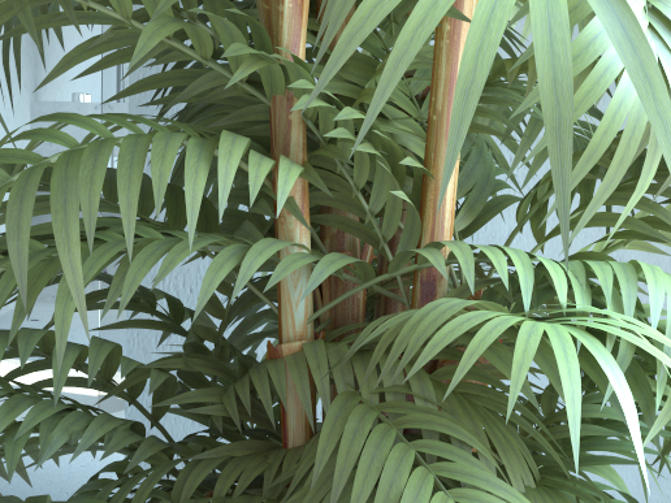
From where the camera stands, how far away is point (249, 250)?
728 millimetres

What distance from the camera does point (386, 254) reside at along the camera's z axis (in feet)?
2.51

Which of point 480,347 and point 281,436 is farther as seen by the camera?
point 281,436

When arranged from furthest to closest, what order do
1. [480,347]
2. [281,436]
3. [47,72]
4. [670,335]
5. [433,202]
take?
[47,72], [281,436], [433,202], [670,335], [480,347]

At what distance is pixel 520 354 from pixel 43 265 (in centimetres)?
32

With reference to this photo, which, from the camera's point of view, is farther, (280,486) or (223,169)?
(280,486)

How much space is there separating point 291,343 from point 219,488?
102mm

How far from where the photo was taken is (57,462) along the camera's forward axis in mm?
1090

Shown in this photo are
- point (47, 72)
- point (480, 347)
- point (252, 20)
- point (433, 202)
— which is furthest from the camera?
point (47, 72)

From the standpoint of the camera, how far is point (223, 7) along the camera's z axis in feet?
2.30

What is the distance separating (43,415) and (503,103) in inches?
15.3

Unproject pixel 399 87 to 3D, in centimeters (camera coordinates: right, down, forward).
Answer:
(5, -12, 82)

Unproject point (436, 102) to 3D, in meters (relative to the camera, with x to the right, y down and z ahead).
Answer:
(0.07, -0.10, 0.74)

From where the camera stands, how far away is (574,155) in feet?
2.60

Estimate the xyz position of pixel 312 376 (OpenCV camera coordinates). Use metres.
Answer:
(-0.01, 0.08, 0.77)

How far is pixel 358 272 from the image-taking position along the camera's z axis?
78 centimetres

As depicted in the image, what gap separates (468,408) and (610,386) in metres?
0.10

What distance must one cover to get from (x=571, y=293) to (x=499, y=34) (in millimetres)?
482

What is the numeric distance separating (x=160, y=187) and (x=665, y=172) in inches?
14.5

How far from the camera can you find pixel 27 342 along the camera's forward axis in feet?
2.33

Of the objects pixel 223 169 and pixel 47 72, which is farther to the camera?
pixel 47 72

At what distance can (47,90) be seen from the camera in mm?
1874

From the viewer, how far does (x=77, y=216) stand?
2.05ft
